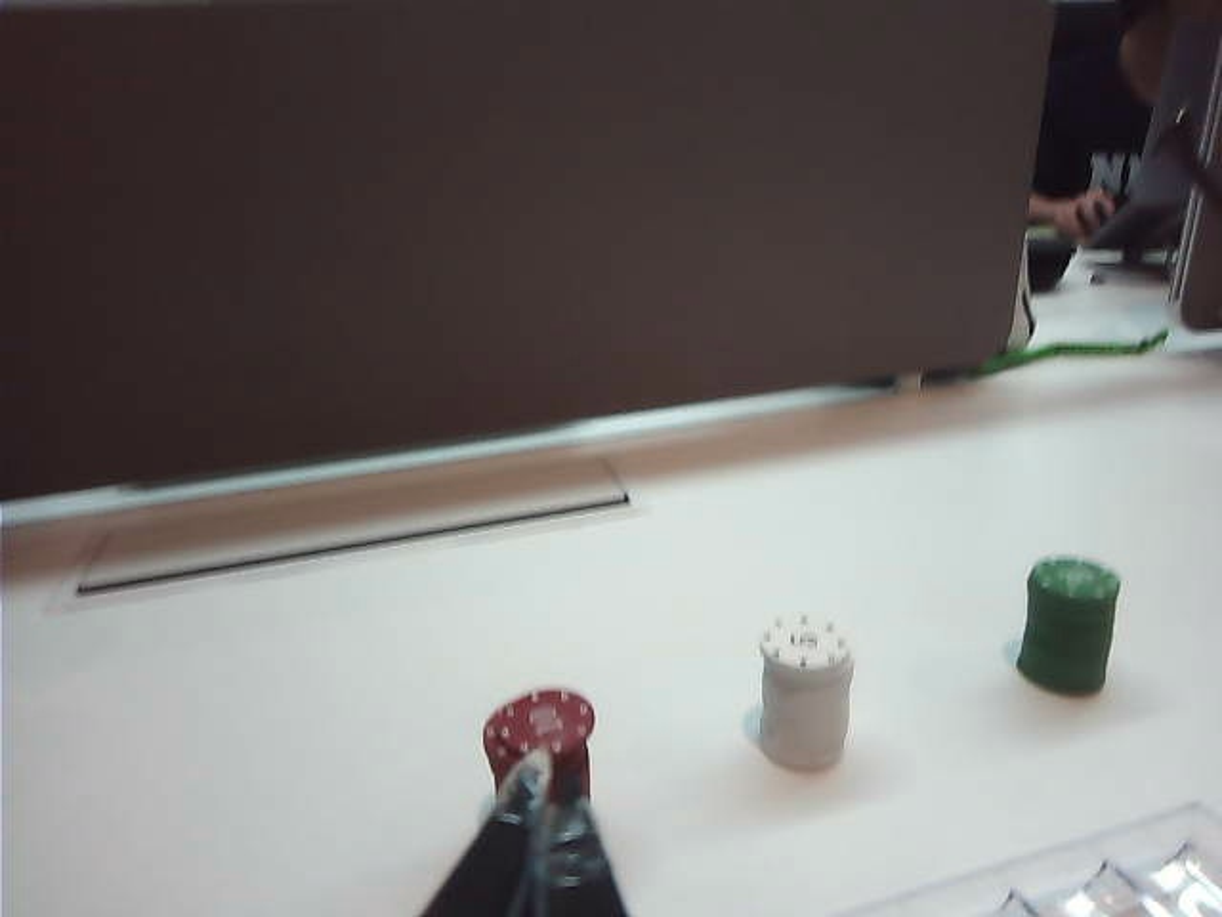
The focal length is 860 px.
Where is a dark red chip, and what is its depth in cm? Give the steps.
Position in the image: (548, 717)
Edges: (483, 735), (584, 742)
Size in pixels = √((584 − 483)² + (742 − 735)²) = 101 px
Real size ≈ 4.1 cm
Distance = focal length × real size ÷ size in pixels = 860 × 4.1 ÷ 101 = 34.9 cm
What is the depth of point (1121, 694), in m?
0.422
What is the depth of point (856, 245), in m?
0.750
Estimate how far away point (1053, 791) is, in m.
0.369
